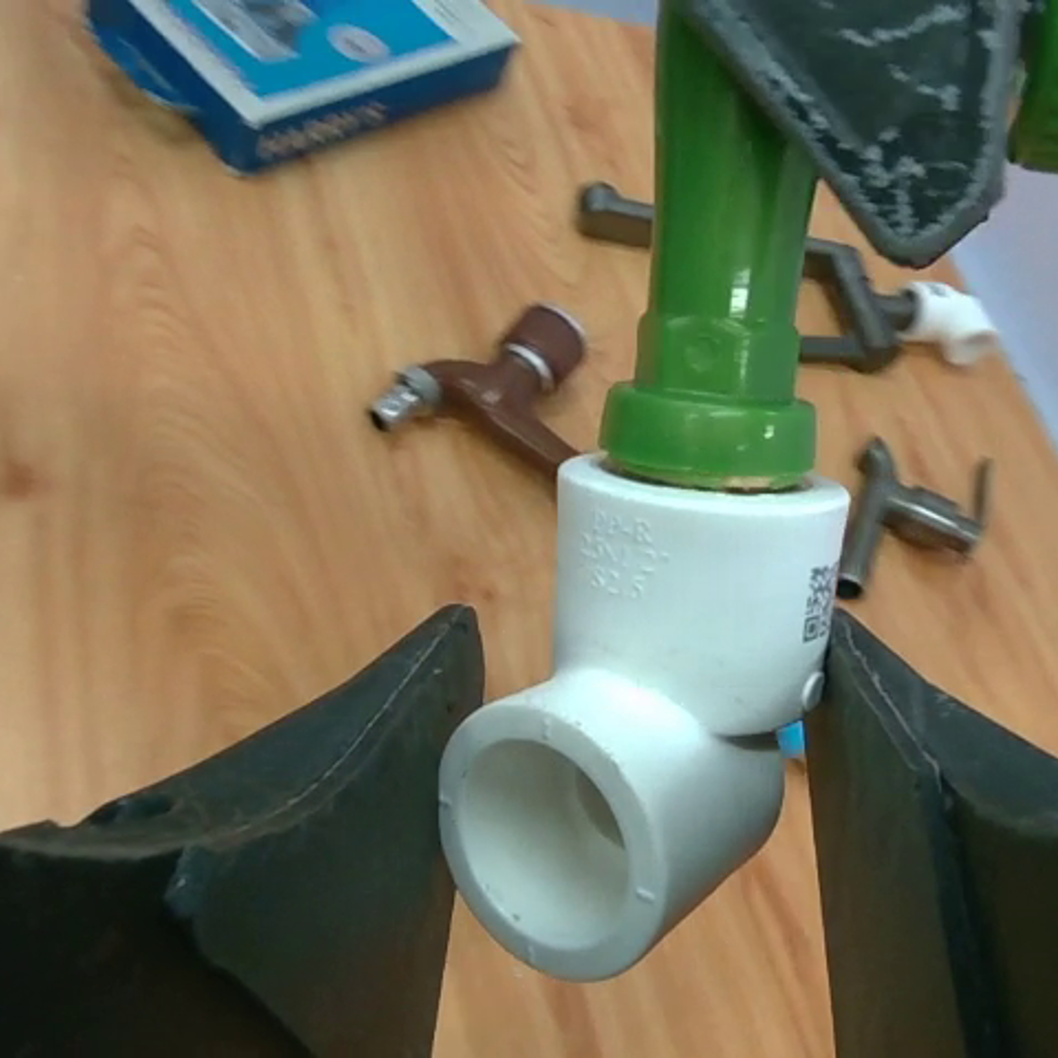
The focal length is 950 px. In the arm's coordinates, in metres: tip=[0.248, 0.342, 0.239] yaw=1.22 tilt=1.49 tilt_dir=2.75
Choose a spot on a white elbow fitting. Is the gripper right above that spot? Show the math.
White elbow fitting: pixel (609, 772)
Spot straight below the gripper: (598, 637)
Offset right in the picture ≈ -0.011 m
Offset up in the picture ≈ -0.033 m
Picture right, in the arm's axes = (cos(yaw), sin(yaw)) = (cos(1.22), sin(1.22)) = (0.344, 0.939)
Picture up, in the arm's axes = (-sin(yaw), cos(yaw)) = (-0.939, 0.344)
Move = offset right · picture right + offset up · picture up = -0.011 · (0.344, 0.939) + (-0.033) · (-0.939, 0.344) = (0.027, -0.022) m
New position = tip + move = (0.248, 0.342) + (0.027, -0.022) = (0.275, 0.320) m
Length of the move = √(0.027² + (-0.022)²) = 0.035 m
Lined up (within 0.02 m)? 0.035 ≥ 0.02, so no
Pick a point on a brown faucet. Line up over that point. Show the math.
Brown faucet: pixel (472, 391)
Spot straight below the gripper: (598, 637)
Offset right in the picture ≈ 0.022 m (measured parallel to the ground, though from here the point appears left of the landing spot)
Offset up in the picture ≈ 0.216 m
Picture right, in the arm's axes = (cos(yaw), sin(yaw)) = (cos(1.22), sin(1.22)) = (0.344, 0.939)
Picture up, in the arm's axes = (-sin(yaw), cos(yaw)) = (-0.939, 0.344)
Move = offset right · picture right + offset up · picture up = 0.022 · (0.344, 0.939) + 0.216 · (-0.939, 0.344) = (-0.195, 0.095) m
New position = tip + move = (0.248, 0.342) + (-0.195, 0.095) = (0.053, 0.437) m
Length of the move = √((-0.195)² + 0.095²) = 0.217 m
Already lined up (within 0.02 m)? 0.217 ≥ 0.02, so no
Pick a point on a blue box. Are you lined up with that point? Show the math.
Blue box: pixel (285, 76)
Spot straight below the gripper: (598, 637)
Offset right in the picture ≈ -0.092 m
Offset up in the picture ≈ 0.359 m
Picture right, in the arm's axes = (cos(yaw), sin(yaw)) = (cos(1.22), sin(1.22)) = (0.344, 0.939)
Picture up, in the arm's axes = (-sin(yaw), cos(yaw)) = (-0.939, 0.344)
Move = offset right · picture right + offset up · picture up = -0.092 · (0.344, 0.939) + 0.359 · (-0.939, 0.344) = (-0.369, 0.037) m
New position = tip + move = (0.248, 0.342) + (-0.369, 0.037) = (-0.121, 0.379) m
Length of the move = √((-0.369)² + 0.037²) = 0.371 m
Lined up (within 0.02 m)? 0.371 ≥ 0.02, so no
